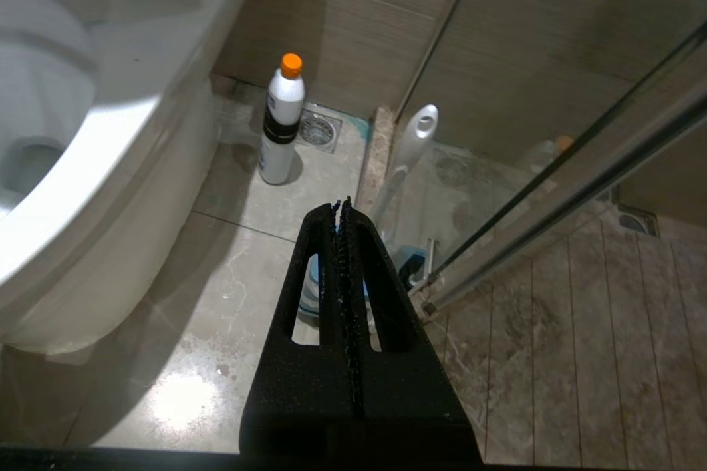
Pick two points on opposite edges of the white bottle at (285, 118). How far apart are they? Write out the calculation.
True size ≈ 5.8 cm
Edge pixels: (265, 116), (299, 121)
Apparent size = √((299 − 265)² + (121 − 116)²) = 34 px
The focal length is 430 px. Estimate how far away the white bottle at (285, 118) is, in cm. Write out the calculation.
Depth = focal length × true size / apparent size = 430 × 5.8 / 34 = 73.4 cm
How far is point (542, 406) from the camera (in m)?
0.749
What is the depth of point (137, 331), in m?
0.693
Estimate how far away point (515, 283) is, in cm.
84.9
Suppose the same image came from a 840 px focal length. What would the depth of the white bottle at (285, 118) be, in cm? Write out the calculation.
Depth = focal length × true size / apparent size = 840 × 5.8 / 34 = 143.3 cm
